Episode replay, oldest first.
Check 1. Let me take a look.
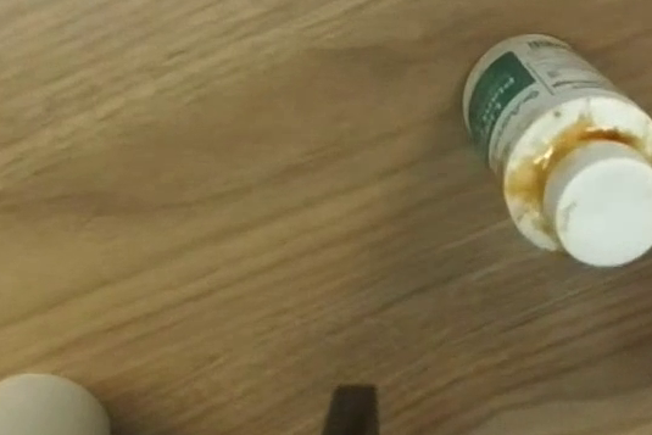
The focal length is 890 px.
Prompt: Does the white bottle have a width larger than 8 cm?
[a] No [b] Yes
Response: a

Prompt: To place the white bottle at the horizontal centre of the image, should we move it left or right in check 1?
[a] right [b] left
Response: b

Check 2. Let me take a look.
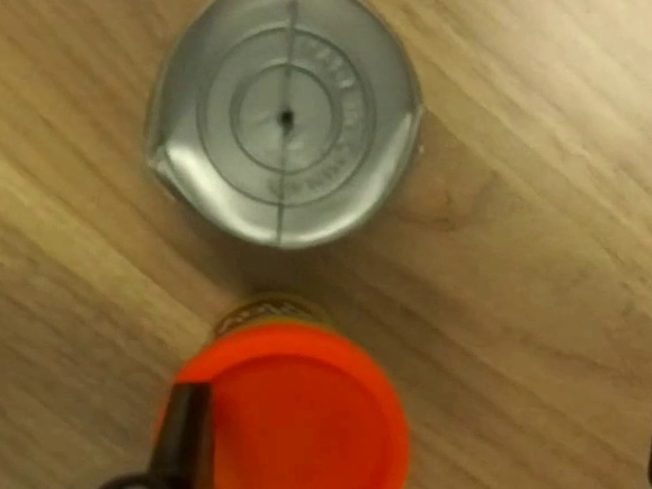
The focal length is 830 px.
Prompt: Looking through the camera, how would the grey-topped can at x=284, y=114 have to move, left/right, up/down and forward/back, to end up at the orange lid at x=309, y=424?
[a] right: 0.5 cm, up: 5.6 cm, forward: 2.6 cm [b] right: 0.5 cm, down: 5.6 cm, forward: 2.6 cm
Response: b

